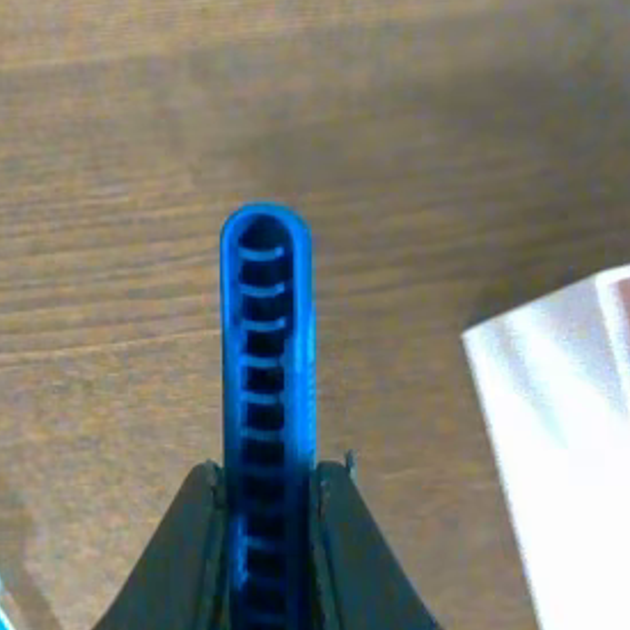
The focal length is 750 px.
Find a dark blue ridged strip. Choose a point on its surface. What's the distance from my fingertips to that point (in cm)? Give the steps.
Where the fingertips would meet: at (268, 502), depth ~ 9.5 cm
Dark blue ridged strip: at (266, 237), depth ~ 8.7 cm
Forward = object depth - fingertip depth = 8.7 - 9.5 = -0.8 cm
Right of the fingertips ~ 0.0 cm
Down from the fingertips ~ -3.4 cm
Total distance = sqrt(forward**2 + right**2 + down**2) = sqrt((-0.8)**2 + 0.0**2 + (-3.4)**2) = 3.5 cm
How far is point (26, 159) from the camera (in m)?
0.257
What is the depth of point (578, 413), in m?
0.175
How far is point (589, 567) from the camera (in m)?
0.186
